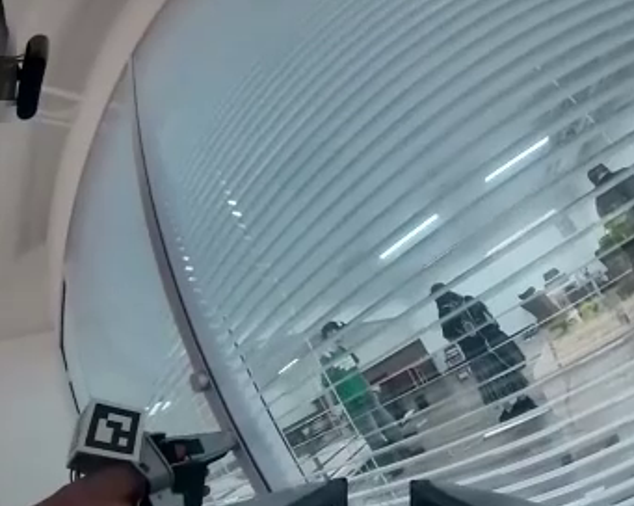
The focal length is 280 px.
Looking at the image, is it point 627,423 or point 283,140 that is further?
point 283,140

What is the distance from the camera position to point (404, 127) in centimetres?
25.2

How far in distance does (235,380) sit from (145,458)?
14.1cm

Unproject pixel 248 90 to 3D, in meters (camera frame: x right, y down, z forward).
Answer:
(-0.097, -0.223, 0.384)

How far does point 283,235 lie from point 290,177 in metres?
0.063

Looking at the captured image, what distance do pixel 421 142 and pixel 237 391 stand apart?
34.5cm

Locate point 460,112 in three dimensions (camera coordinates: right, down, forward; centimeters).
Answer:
(11.6, -12.8, 22.3)

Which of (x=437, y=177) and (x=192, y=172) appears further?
(x=192, y=172)

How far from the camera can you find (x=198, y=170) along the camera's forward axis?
0.432 metres

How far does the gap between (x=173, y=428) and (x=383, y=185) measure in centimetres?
52.9

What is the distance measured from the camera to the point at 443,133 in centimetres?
23.1

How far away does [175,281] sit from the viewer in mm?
417

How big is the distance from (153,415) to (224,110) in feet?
1.856

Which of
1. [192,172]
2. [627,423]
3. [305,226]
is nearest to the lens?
[627,423]

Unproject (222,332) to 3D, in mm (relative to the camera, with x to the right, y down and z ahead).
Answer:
(-128, 99, 363)

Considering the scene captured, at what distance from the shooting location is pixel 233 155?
383 millimetres

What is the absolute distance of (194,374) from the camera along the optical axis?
0.347 metres

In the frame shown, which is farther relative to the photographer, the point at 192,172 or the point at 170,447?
the point at 192,172

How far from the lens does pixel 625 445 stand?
0.096 m

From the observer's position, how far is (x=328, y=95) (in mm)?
303

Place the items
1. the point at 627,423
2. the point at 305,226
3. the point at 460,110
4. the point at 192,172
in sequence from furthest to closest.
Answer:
the point at 192,172, the point at 305,226, the point at 460,110, the point at 627,423

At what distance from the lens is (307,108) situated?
0.316 meters

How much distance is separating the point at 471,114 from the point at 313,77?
0.182 m
